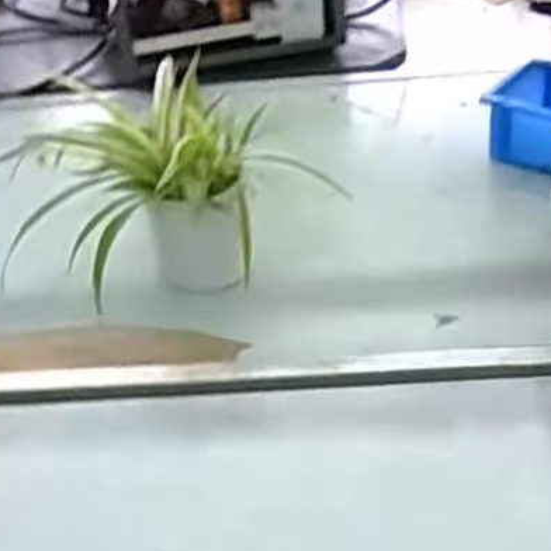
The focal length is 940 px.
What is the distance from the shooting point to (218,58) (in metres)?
1.20

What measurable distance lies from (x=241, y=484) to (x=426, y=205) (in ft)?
1.22

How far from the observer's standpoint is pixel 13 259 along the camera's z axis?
83.6 cm

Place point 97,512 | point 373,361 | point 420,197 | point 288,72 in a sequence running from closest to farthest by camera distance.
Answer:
point 97,512 → point 373,361 → point 420,197 → point 288,72

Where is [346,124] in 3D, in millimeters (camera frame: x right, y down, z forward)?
(79, -168, 1070)

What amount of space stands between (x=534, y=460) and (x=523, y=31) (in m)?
0.90

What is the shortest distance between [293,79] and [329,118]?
0.470ft

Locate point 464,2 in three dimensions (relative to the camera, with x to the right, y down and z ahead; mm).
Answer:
(295, -423, 1504)

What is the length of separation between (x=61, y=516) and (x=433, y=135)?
1.920 ft

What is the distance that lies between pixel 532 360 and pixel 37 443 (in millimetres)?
392

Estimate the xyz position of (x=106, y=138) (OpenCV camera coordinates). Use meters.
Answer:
(-0.142, -0.114, 0.804)

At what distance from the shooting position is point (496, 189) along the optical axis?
0.96 m

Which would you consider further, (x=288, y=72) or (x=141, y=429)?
(x=288, y=72)

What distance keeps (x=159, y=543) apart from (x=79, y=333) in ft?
0.73

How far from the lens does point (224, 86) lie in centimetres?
118.6

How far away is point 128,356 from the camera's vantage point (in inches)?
30.63

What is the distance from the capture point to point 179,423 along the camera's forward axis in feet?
2.40

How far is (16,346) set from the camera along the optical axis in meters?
0.80

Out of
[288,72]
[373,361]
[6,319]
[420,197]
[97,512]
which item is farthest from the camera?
[288,72]

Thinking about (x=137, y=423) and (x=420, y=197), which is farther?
(x=420, y=197)

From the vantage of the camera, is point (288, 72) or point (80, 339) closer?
point (80, 339)

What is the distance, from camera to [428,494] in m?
0.67

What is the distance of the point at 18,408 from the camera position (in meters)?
0.77
